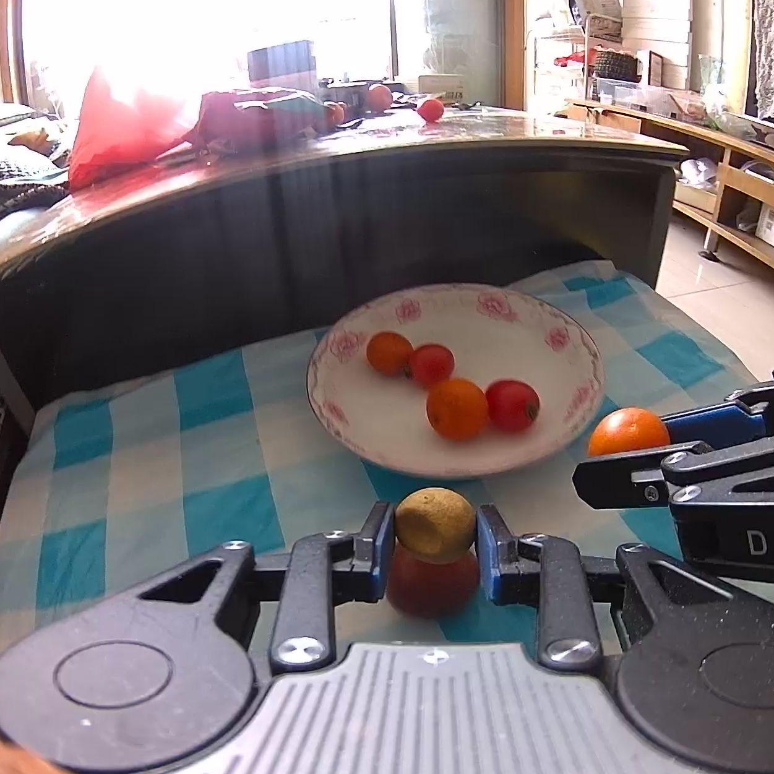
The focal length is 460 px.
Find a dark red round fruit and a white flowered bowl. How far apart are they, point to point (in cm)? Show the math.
Dark red round fruit: at (515, 403), depth ≈ 25.3 cm
White flowered bowl: at (497, 333), depth ≈ 33.2 cm
Difference in the image plane ≈ 5.2 cm
Depth difference = 33.2 − 25.3 = 7.9 cm
Distance = √(difference in the image plane² + depth difference²) = √(5.2² + 7.9²) = 9.5 cm
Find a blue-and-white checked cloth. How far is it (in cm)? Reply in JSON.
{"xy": [137, 475], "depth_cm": 25.2}
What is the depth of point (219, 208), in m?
0.252
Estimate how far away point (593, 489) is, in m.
0.142
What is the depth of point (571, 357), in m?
0.293
